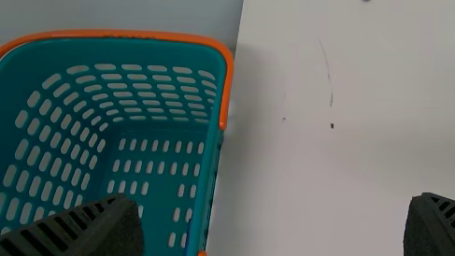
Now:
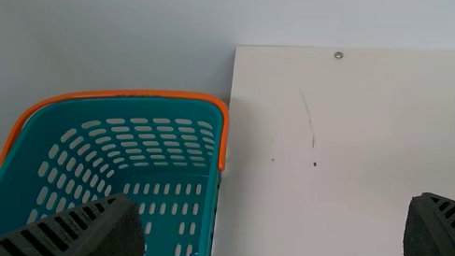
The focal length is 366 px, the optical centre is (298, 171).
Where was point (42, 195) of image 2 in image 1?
[21, 149]
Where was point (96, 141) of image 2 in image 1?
[85, 89]
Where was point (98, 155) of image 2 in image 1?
[88, 106]
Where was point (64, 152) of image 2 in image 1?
[48, 101]
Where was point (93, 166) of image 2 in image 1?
[83, 118]
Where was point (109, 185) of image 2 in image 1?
[103, 139]
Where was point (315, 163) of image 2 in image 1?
[332, 125]
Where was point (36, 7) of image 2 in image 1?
out of view
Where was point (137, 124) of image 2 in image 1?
[130, 72]
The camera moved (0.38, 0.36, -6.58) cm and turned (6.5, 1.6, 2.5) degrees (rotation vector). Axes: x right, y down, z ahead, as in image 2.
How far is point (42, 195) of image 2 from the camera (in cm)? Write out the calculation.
Same point in image 1: (21, 149)
Lens distortion: too large to triangulate
Depth by eye ~ 47.9 cm
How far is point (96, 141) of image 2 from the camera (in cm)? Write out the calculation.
Same point in image 1: (85, 89)
Lens distortion: small
Without the rotation = (85, 89) rotated by (-6.5, -1.6, -2.5) degrees = (72, 140)
Shift in x = 72 - 96 = -24 px
Pixels from centre = 72 - 298 = -226 px
Depth = (focal length * move right - pixels from centre * move ahead) / shift = (366 * 0.38 - (-226) * (-6.58)) / (-24) = (139.08 - 1487.08) / (-24) = -1348 / (-24) = 56.2 cm
